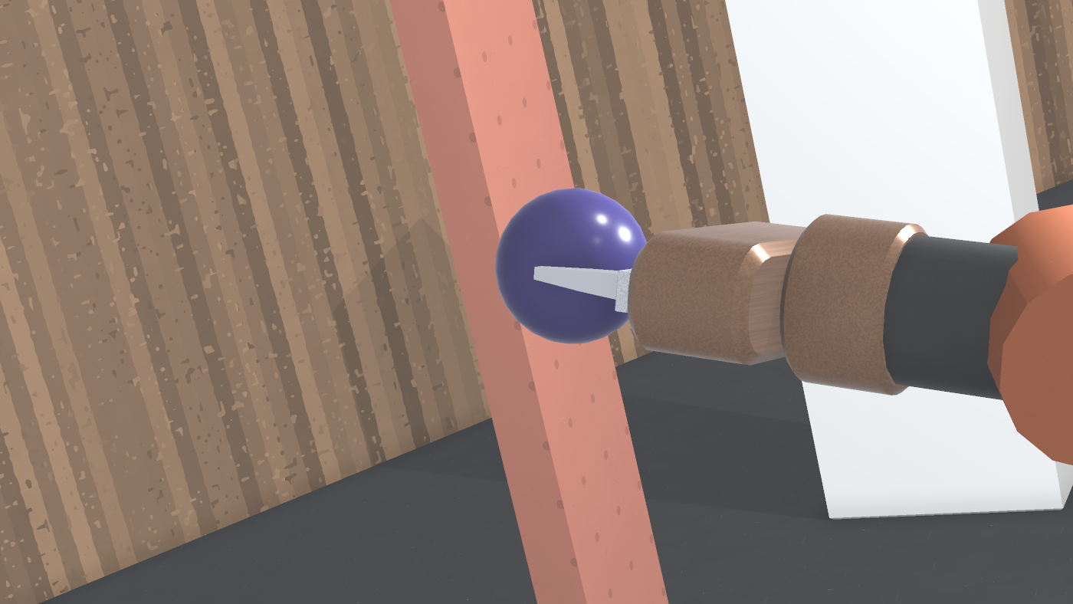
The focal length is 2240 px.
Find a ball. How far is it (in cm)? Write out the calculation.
Pixel: (566, 243)
Opposite edges: (549, 339), (585, 189)
Span in the image = √((585 - 549)² + (339 - 189)²) = 154 px
Physical span ≈ 6.5 cm
Depth = focal length · physical span / span in the image = 2240 · 6.5 / 154 = 94.5 cm
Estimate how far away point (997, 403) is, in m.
2.799
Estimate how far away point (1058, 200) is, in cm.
407.0
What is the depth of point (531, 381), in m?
1.635
